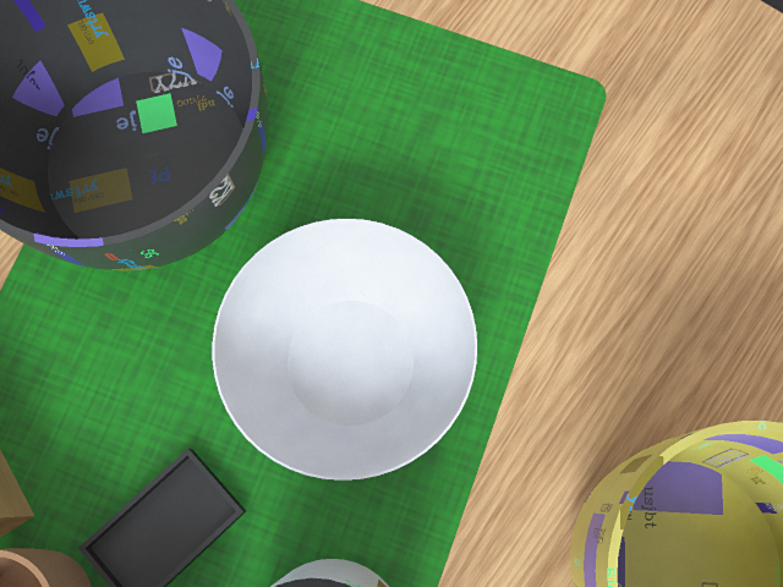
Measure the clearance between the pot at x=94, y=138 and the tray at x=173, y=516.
9.3 centimeters
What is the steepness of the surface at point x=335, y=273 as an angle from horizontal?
55 degrees
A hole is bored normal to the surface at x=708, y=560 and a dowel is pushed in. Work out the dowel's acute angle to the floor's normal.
0 degrees
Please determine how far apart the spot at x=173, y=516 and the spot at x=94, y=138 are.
21.2 centimeters
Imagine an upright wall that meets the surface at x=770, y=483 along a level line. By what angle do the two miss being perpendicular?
83 degrees
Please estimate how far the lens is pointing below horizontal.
76 degrees
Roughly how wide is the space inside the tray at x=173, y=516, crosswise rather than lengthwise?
3.7 centimeters
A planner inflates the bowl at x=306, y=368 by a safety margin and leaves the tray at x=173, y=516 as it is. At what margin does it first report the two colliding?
4.1 centimeters
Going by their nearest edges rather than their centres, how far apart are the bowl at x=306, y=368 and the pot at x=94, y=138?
2.4 centimeters
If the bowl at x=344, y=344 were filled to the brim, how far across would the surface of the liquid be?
12.0 centimeters
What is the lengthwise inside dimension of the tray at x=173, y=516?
6.5 centimeters
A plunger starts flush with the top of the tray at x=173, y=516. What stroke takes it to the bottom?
0.8 centimeters
